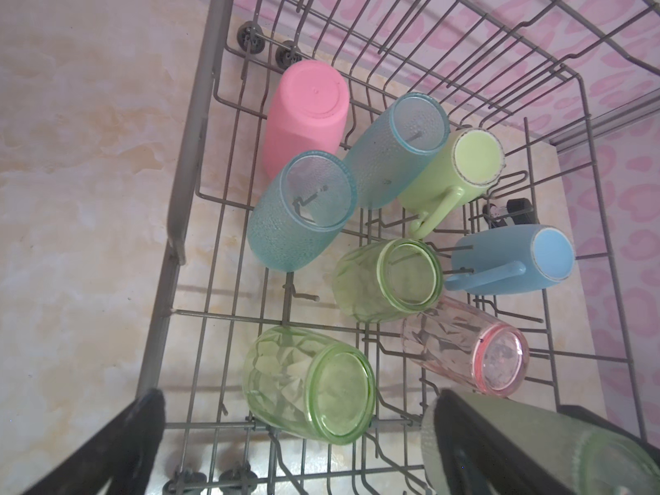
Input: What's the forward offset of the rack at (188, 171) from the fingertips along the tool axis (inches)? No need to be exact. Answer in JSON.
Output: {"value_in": 2}
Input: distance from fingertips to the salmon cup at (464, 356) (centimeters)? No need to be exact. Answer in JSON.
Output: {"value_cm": 23}
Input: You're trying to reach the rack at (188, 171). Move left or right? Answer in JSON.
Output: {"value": "left"}
